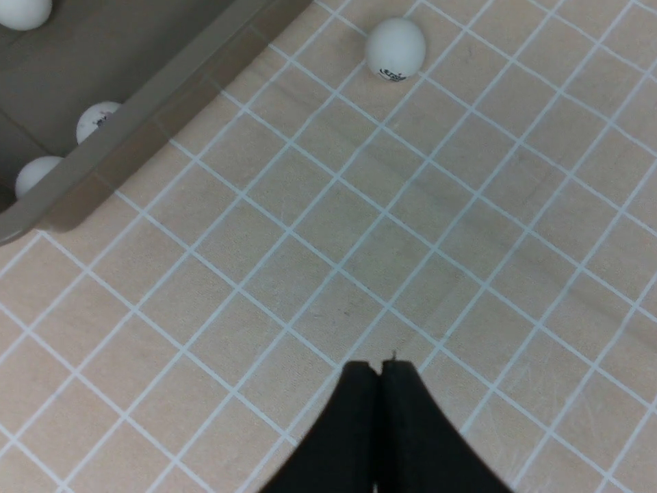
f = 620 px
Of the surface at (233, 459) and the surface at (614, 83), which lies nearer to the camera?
The surface at (233, 459)

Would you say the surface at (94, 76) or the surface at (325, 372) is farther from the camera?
The surface at (94, 76)

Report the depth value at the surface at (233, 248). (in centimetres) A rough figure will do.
38 centimeters

